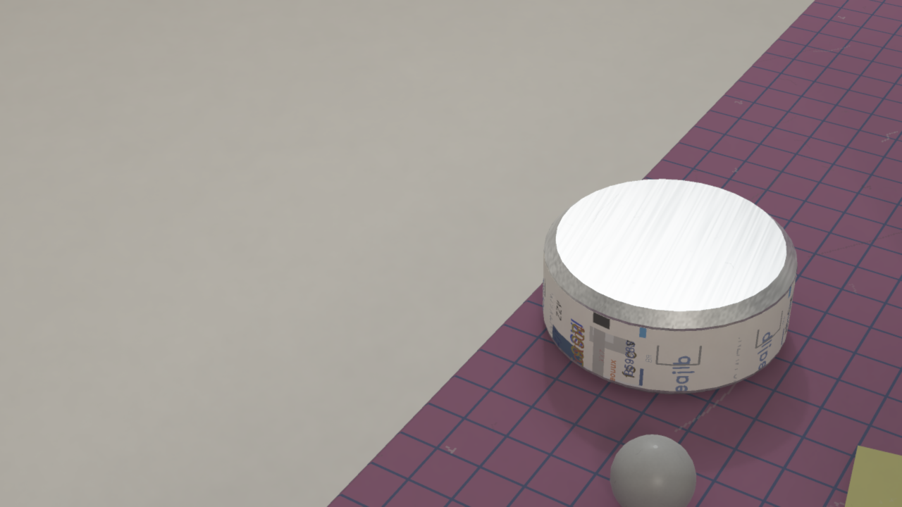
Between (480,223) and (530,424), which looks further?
(480,223)

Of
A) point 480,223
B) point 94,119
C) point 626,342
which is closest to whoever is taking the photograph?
point 626,342

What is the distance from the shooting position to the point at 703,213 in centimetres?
45.8

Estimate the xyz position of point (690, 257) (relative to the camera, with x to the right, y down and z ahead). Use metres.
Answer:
(0.079, 0.001, 0.437)

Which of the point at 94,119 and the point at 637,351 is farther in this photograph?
the point at 94,119

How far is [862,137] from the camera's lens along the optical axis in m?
0.563

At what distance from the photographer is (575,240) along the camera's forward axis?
447 millimetres

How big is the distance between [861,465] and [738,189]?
15.9cm

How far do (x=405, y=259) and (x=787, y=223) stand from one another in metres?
1.117

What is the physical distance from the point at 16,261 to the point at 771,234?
1.353 meters

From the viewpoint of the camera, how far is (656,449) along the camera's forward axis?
37.9 centimetres

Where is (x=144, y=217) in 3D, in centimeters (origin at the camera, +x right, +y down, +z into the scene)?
(-39.6, -4.6, 170.5)

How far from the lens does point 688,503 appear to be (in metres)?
0.382

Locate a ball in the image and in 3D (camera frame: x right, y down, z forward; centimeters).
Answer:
[652, 473], at (5.7, 6.3, 37.5)

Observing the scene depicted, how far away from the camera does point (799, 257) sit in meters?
0.495

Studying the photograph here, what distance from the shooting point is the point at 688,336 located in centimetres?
41.5

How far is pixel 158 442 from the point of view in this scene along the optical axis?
1364 millimetres

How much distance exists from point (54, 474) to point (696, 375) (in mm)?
1041
